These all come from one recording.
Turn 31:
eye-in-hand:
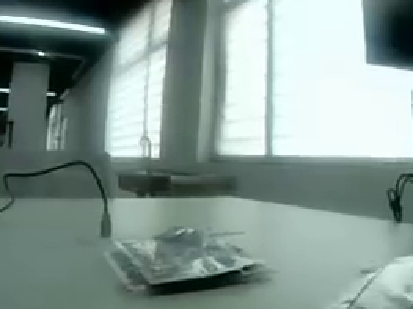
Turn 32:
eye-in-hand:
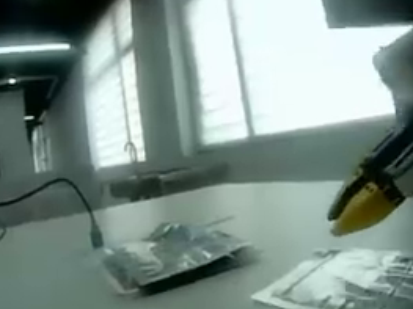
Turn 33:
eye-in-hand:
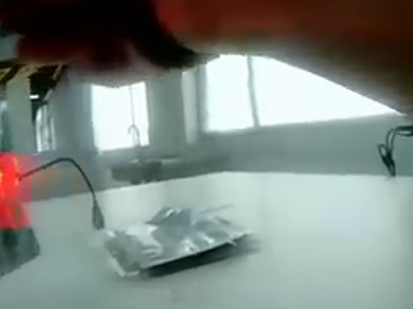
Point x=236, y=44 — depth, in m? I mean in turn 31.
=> 2.29
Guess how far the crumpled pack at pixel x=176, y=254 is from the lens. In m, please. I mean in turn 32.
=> 0.37
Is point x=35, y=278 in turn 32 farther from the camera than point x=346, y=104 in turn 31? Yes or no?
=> no
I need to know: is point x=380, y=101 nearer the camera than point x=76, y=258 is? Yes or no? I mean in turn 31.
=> no
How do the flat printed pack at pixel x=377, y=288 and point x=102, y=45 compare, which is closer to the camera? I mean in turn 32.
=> flat printed pack at pixel x=377, y=288
